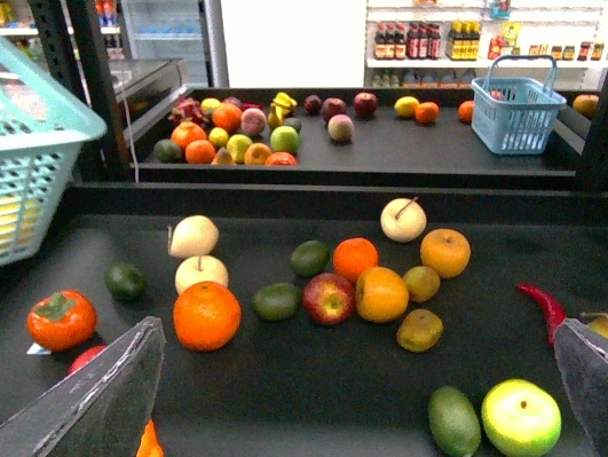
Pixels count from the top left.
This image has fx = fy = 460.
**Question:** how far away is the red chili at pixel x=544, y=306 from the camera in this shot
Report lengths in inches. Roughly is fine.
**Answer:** 28

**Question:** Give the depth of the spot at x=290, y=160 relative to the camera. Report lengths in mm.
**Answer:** 1171

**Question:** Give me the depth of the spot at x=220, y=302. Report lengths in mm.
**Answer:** 646

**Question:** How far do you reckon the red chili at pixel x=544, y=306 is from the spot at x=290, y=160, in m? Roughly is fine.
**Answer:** 0.69

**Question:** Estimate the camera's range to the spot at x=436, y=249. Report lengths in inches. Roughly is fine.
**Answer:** 31

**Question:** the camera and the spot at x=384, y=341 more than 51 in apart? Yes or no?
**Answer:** No.

